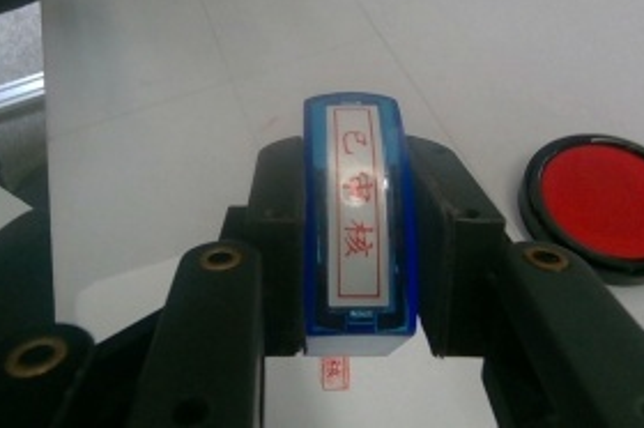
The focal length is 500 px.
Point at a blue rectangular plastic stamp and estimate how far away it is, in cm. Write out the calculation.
Pixel: (359, 254)
Endpoints: (358, 93), (361, 353)
Size in the image = sqrt((361 - 358)^2 + (353 - 93)^2) = 260 px
Actual size: about 5.0 cm
Distance from the camera = focal length * actual size / size in the image = 500 * 5.0 / 260 = 9.6 cm
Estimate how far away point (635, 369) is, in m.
0.051
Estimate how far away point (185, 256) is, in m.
0.071
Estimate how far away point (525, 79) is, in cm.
27.0
